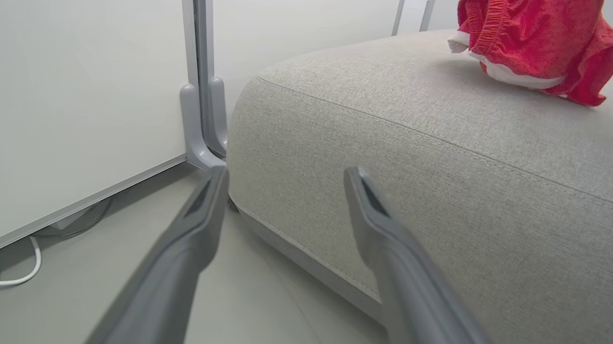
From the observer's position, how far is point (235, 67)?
2.399ft

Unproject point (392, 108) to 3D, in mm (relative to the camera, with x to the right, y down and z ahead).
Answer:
(94, -70, 332)

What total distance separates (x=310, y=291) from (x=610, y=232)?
40.6cm

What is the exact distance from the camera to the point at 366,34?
121.0 cm

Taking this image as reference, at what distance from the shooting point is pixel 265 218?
0.48 m

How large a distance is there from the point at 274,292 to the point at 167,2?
21.51 inches

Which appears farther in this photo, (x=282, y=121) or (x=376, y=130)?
(x=282, y=121)

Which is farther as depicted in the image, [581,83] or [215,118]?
[215,118]

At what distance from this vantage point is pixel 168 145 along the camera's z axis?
0.66 meters

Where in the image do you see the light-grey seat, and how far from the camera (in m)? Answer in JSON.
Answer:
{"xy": [459, 157], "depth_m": 0.288}

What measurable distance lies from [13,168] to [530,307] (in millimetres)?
670

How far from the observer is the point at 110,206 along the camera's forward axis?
64.5 cm

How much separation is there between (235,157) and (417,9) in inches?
50.15

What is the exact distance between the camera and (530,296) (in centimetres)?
27.2

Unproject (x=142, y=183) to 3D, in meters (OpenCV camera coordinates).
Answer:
(-0.391, 0.029, 0.714)

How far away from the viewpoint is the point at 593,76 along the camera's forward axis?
31.0 centimetres

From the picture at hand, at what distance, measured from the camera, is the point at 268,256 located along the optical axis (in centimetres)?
58.1

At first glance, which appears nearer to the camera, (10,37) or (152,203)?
(10,37)
